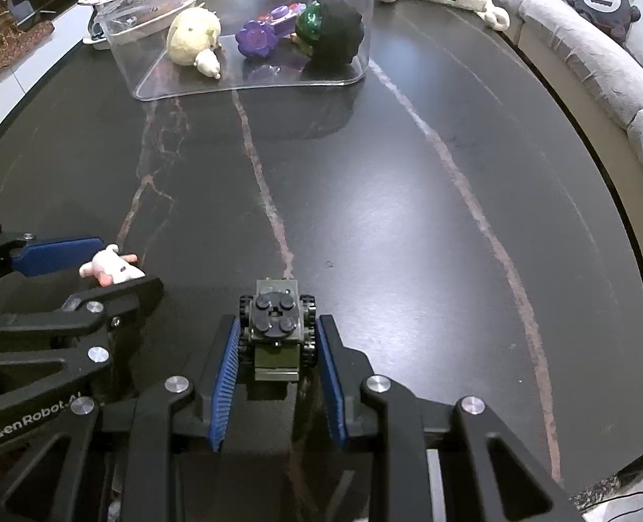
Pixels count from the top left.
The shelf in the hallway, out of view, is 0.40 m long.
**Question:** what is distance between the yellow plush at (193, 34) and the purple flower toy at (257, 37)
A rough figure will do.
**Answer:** 0.05 m.

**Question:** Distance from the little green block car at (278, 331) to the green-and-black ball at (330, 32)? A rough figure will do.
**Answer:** 0.23 m.

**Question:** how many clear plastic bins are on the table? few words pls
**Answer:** one clear bin

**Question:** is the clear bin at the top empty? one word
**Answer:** No

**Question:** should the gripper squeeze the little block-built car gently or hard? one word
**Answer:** Gently

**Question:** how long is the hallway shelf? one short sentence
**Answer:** The hallway shelf is 0.40 m long.

